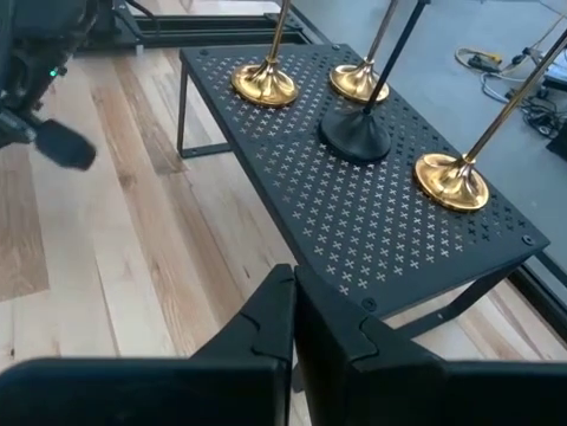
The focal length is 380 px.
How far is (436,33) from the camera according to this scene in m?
3.408

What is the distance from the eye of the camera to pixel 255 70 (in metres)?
0.362

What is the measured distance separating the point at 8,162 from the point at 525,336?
59.7 centimetres

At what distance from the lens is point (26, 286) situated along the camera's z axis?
31.8 centimetres

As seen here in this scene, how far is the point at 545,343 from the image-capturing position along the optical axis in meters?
0.437

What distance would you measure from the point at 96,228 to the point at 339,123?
0.257 meters

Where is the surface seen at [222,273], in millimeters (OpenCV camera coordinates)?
(-62, 61, 381)

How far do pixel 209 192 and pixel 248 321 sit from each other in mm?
387

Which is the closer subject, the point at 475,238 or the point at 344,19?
the point at 475,238

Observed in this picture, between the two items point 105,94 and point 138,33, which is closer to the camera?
point 105,94

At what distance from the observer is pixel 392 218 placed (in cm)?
29.4

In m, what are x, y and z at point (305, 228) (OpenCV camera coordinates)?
(0.014, 0.011, 0.265)

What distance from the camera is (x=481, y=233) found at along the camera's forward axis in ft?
1.011

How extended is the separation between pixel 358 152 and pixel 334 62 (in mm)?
160

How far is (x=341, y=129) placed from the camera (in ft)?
1.082

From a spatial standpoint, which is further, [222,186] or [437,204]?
[222,186]

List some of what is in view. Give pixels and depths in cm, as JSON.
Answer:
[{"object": "stand", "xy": [450, 184], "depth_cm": 32.2}]

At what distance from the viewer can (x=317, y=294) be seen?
0.084 metres
